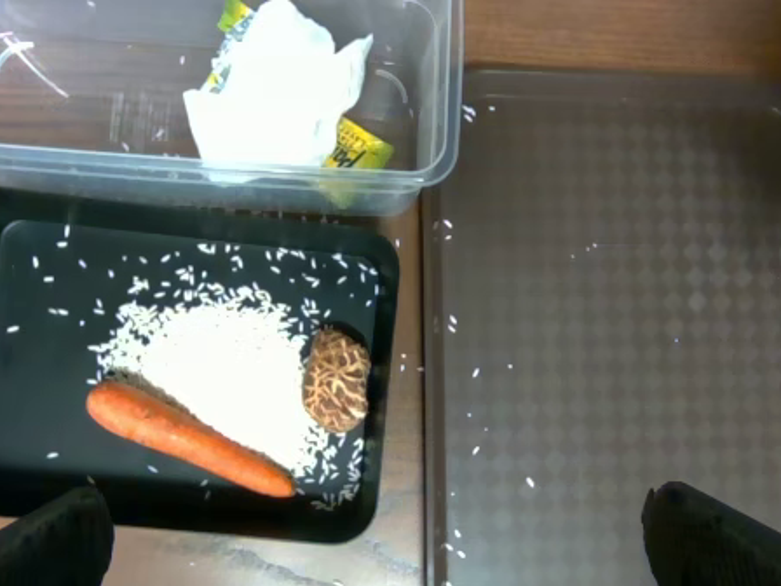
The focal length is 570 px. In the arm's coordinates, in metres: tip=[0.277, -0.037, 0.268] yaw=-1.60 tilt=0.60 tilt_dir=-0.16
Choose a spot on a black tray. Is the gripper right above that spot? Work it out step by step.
Black tray: at (0, 382)
Where the gripper would land: (340, 425)
Gap right in the image ≈ -0.215 m
Gap up in the image ≈ 0.025 m
Image right, in the arm's axes = (cos(yaw), sin(yaw)) = (cos(-1.60), sin(-1.60)) = (-0.029, -1.000)
Image up, in the arm's axes = (-sin(yaw), cos(yaw)) = (1.000, -0.029)
Move = gap right * image right + gap up * image up = -0.215 * (-0.029, -1.000) + 0.025 * (1.000, -0.029) = (0.031, 0.214) m
Goal = tip + move = (0.277, -0.037) + (0.031, 0.214) = (0.308, 0.177) m
Length of the move = sqrt(0.031^2 + 0.214^2) = 0.216 m
Lined up (within 0.02 m)? 0.216 >= 0.02, so no
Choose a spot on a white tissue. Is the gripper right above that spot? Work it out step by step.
White tissue: at (264, 122)
Where the gripper would land: (340, 425)
Gap right in the image ≈ -0.049 m
Gap up in the image ≈ 0.182 m
Image right, in the arm's axes = (cos(yaw), sin(yaw)) = (cos(-1.60), sin(-1.60)) = (-0.029, -1.000)
Image up, in the arm's axes = (-sin(yaw), cos(yaw)) = (1.000, -0.029)
Move = gap right * image right + gap up * image up = -0.049 * (-0.029, -1.000) + 0.182 * (1.000, -0.029) = (0.183, 0.044) m
Goal = tip + move = (0.277, -0.037) + (0.183, 0.044) = (0.460, 0.007) m
Length of the move = sqrt(0.183^2 + 0.044^2) = 0.188 m
Lined up (within 0.02 m)? 0.188 >= 0.02, so no
